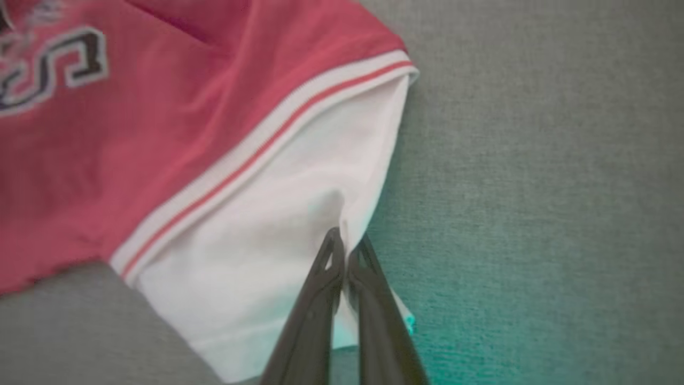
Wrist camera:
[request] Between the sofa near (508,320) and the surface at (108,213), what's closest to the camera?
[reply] The sofa near (508,320).
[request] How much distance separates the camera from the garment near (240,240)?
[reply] 11.1cm.
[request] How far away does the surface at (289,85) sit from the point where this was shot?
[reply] 11.9cm.
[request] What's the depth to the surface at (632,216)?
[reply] 9.5cm.
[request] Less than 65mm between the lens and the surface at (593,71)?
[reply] Nope.
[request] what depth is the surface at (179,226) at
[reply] 11.7cm.
